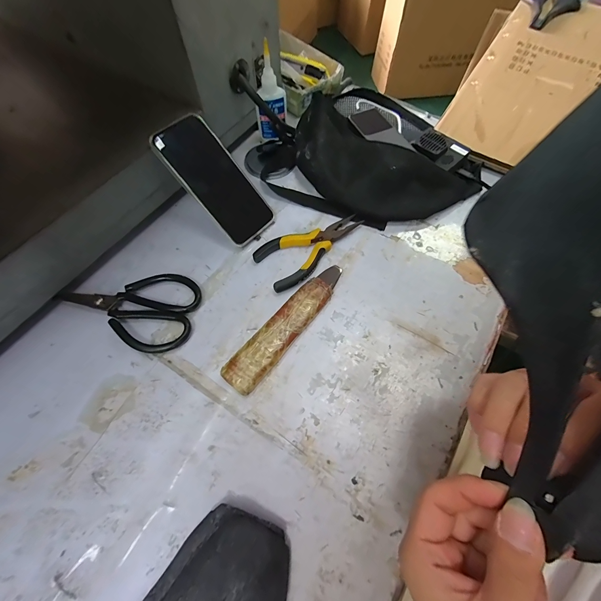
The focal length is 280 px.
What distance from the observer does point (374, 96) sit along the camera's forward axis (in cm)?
49.1

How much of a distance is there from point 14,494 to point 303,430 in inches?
11.04

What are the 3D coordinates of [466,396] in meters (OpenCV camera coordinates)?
(0.179, 0.103, 0.308)

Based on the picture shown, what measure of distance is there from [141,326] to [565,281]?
382 millimetres

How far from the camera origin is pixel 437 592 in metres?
0.170

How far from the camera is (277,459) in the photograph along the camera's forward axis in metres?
0.284

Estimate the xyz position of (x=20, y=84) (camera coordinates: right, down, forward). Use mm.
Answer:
(-394, -304, 401)

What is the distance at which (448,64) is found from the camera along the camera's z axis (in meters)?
1.663

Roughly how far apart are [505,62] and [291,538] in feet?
2.816

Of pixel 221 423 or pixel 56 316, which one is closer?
pixel 221 423

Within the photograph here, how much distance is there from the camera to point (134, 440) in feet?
0.953

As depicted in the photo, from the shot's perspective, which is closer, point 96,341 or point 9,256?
point 9,256

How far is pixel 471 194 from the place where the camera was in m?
0.425

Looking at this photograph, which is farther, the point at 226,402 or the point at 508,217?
the point at 226,402

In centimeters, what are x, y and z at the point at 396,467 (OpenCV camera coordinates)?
(9.4, 16.4, 28.1)

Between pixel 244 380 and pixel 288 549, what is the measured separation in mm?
150

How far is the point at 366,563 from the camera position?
0.819ft

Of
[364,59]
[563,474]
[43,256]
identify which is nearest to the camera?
[563,474]

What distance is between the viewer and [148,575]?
0.801 feet

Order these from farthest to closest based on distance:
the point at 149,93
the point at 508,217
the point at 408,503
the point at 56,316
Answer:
the point at 149,93, the point at 56,316, the point at 408,503, the point at 508,217

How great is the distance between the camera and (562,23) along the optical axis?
2.077 ft

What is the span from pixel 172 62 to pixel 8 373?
0.408m

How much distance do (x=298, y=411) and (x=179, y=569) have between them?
15.9 centimetres
